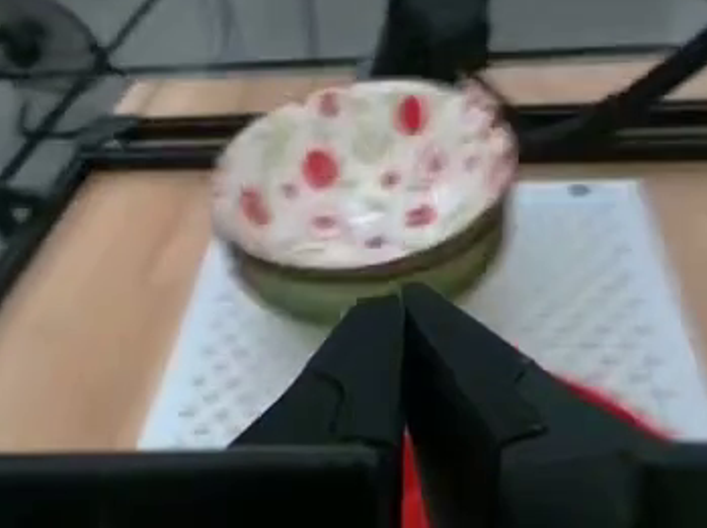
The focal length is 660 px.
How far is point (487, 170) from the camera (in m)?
0.256
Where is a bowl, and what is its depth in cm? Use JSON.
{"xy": [361, 181], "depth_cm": 30.4}
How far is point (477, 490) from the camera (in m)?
0.066
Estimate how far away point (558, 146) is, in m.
0.585
